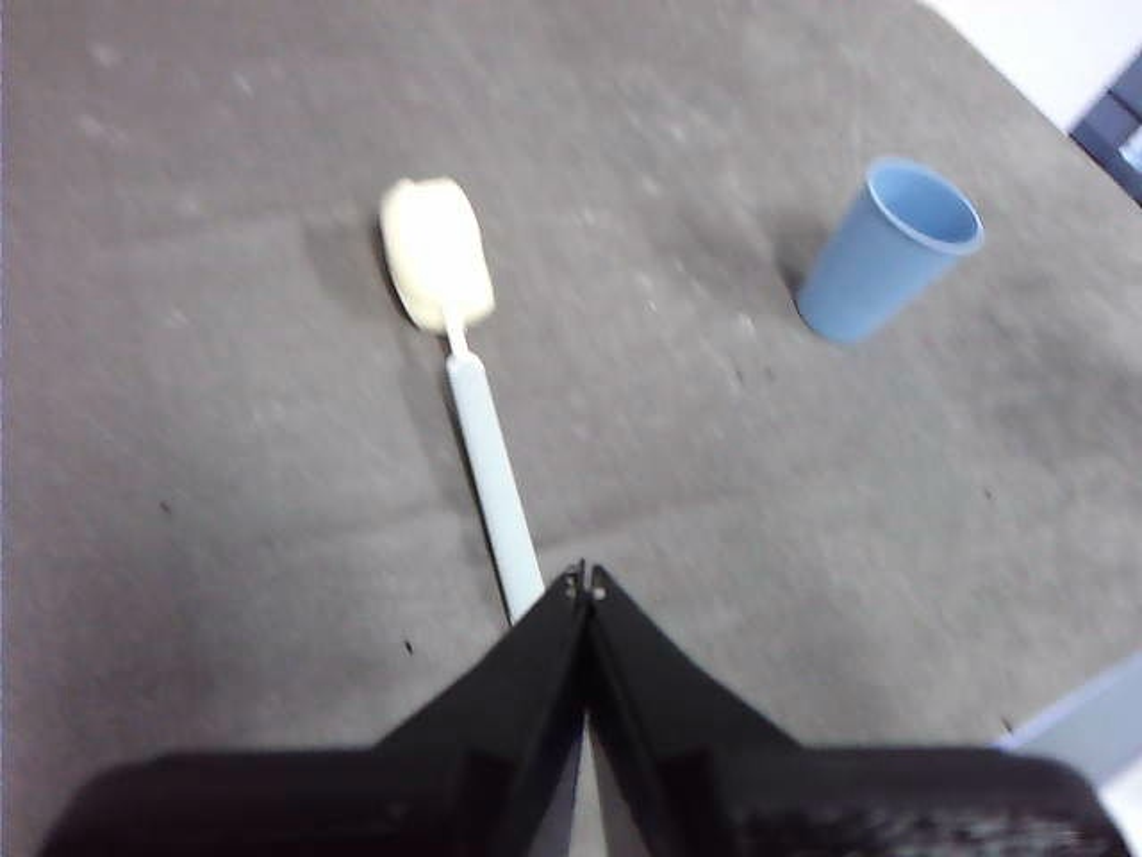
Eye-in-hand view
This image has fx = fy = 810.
Prompt: Could you tell me the width of the cup seen at <934, 227>, in inches? Roughly is fine. Number only.
Response: 3

Prompt: Compare the cup seen at <934, 227> with the handle seen at <502, 507>: which one is closer to the camera?
Response: handle

